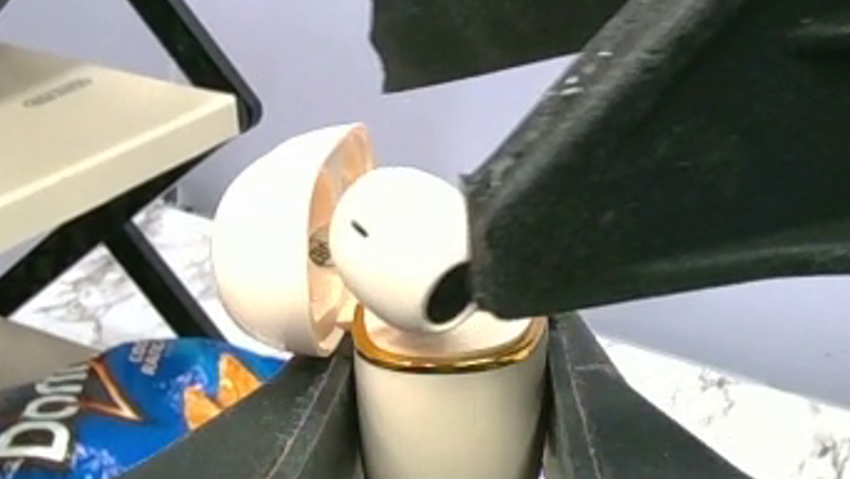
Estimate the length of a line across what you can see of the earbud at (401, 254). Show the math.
Physical span: about 1.7 cm
Edge pixels: (401, 168), (401, 330)
Span in pixels = 330 - 168 = 162 px
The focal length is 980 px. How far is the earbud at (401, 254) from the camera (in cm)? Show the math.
Depth = focal length * physical span / span in pixels = 980 * 1.7 / 162 = 10.3 cm
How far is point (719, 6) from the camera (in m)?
0.082
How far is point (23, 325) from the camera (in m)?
0.673
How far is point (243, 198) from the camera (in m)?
0.106
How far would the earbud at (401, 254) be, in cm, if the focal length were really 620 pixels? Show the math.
Depth = focal length * physical span / span in pixels = 620 * 1.7 / 162 = 6.5 cm
